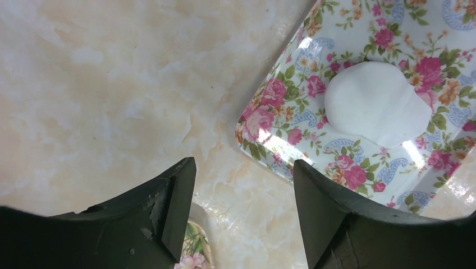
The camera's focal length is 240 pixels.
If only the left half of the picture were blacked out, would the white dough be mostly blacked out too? No.
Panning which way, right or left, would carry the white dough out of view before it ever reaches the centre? Left.
